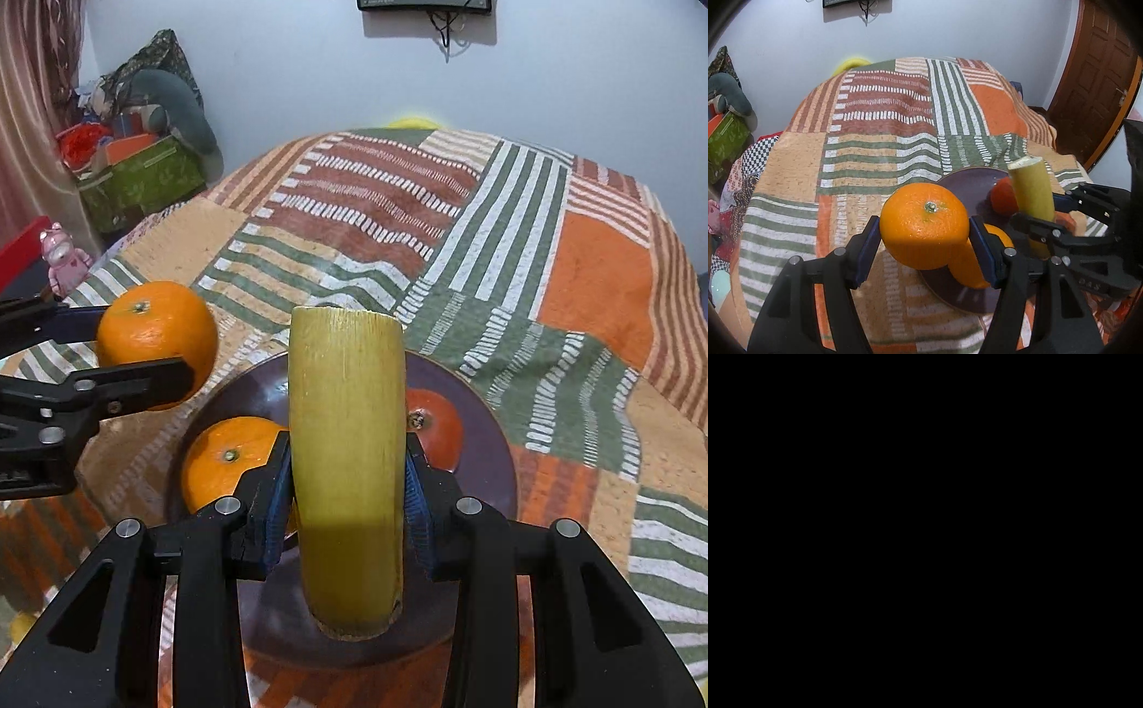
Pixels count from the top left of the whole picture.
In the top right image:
farther of the large orange @ <924, 225> and the plate @ <969, 180> = The plate
Distance (the plate @ <969, 180>, the large orange @ <924, 225>) = 147 mm
the large orange @ <924, 225> grip opening = 50 mm
